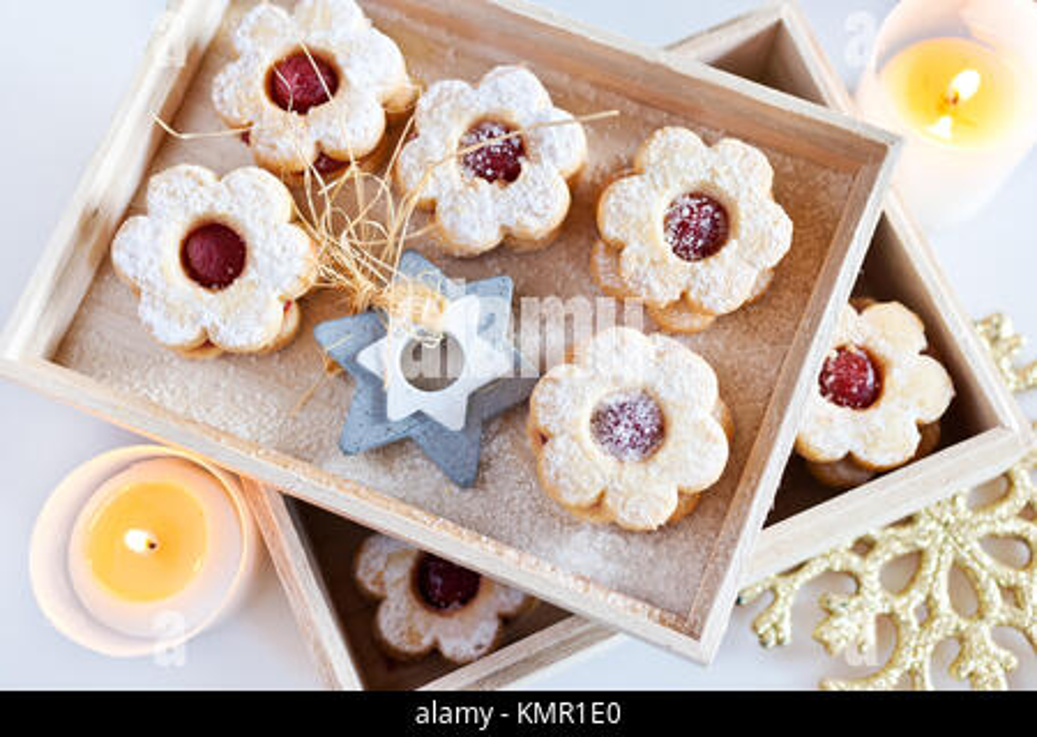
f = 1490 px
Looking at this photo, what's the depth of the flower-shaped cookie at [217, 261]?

~384 mm

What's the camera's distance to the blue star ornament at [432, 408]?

~377 mm

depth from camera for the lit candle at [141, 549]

~424 mm

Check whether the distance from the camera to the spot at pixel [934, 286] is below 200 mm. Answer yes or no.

No

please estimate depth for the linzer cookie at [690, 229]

~386 mm

